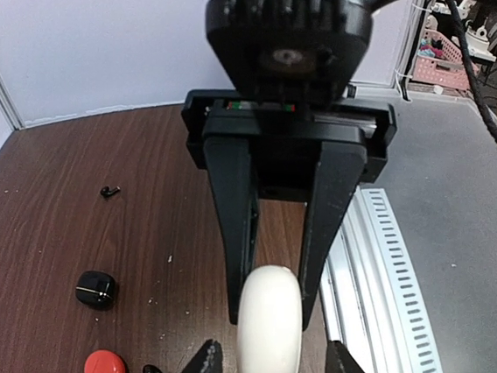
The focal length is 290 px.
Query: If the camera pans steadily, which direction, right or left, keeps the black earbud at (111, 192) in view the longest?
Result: left
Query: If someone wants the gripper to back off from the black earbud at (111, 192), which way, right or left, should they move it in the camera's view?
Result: right
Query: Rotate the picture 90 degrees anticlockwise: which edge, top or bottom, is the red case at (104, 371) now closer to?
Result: bottom
